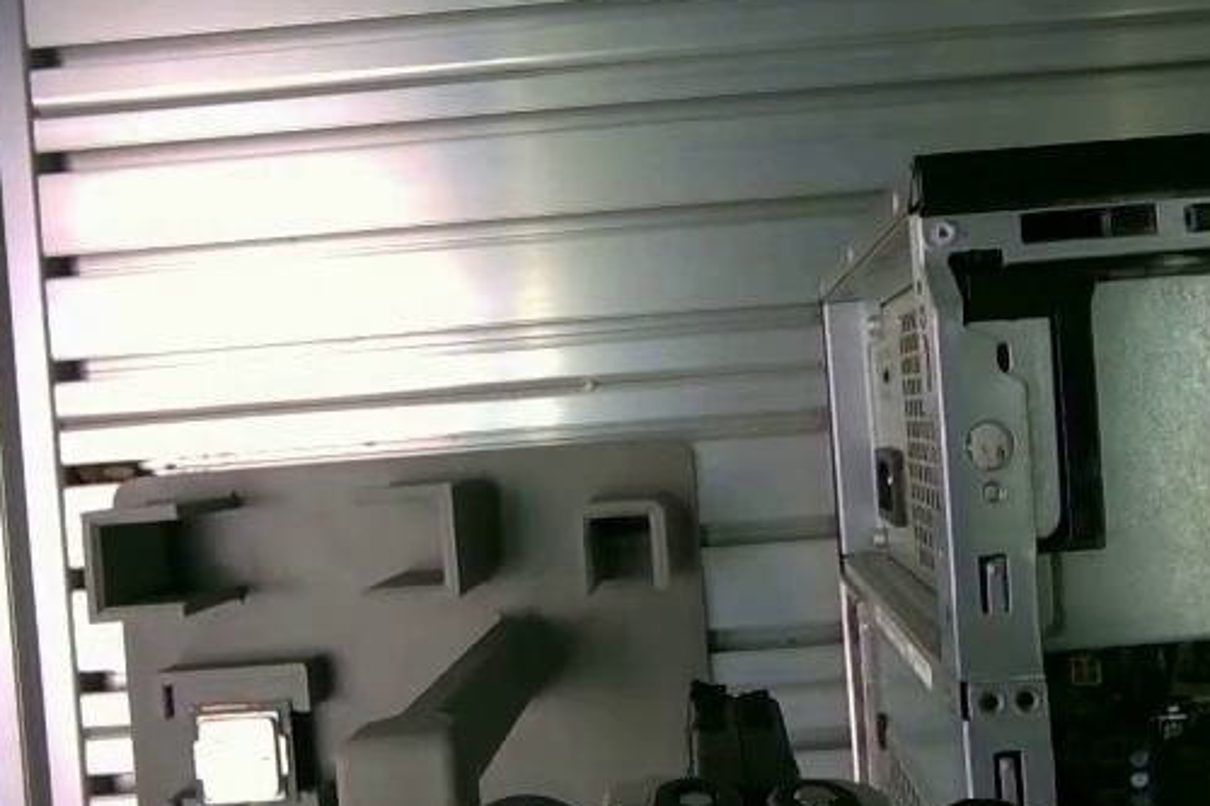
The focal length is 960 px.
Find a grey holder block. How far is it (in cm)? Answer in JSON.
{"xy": [143, 574], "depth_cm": 34.0}
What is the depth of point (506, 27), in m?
0.356
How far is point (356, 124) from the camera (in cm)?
35.9
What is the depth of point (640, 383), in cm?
35.7
